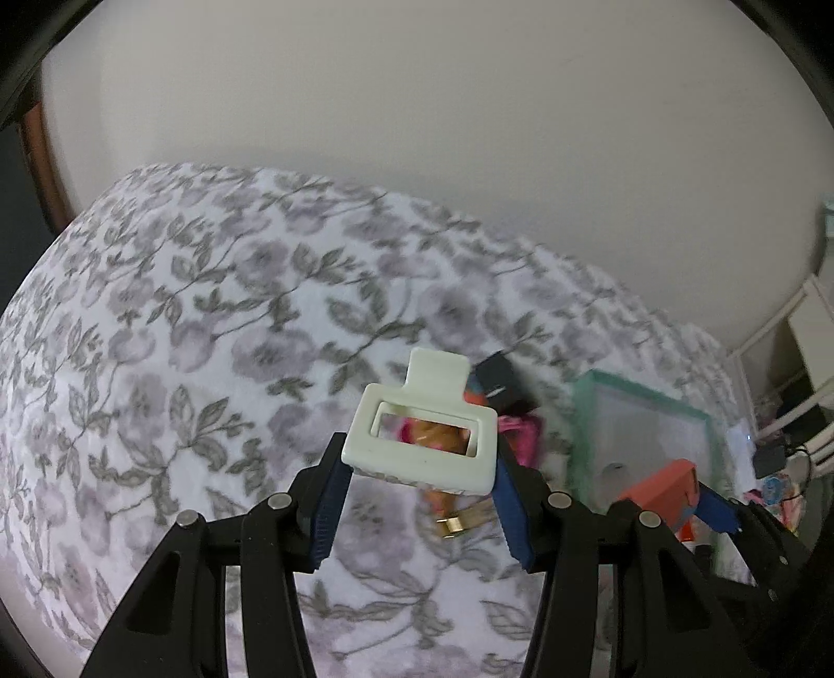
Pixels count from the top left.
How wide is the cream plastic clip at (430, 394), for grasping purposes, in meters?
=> Approx. 0.051 m
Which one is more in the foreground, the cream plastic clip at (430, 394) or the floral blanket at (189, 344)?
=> The cream plastic clip
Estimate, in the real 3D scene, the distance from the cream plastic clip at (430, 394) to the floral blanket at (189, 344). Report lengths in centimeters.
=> Approx. 24.5 cm
